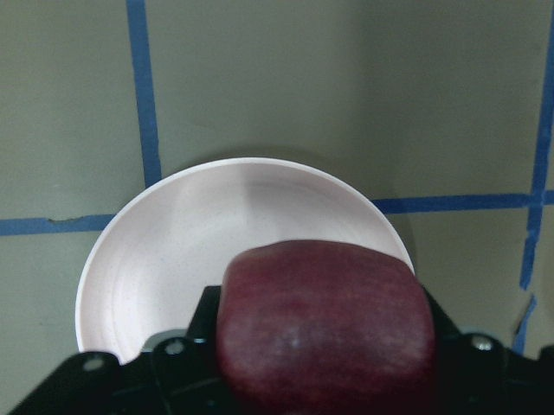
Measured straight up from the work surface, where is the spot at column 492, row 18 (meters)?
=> It's 0.000m up.
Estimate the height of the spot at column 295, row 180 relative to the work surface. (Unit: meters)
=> It's 0.019m up.
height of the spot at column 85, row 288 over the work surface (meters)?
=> It's 0.026m up.
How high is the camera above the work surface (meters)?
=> It's 0.240m up.
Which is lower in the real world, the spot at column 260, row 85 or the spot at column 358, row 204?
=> It's the spot at column 260, row 85.
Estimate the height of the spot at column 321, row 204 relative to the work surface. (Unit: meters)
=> Its height is 0.016m.
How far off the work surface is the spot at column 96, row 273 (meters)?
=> Its height is 0.023m.
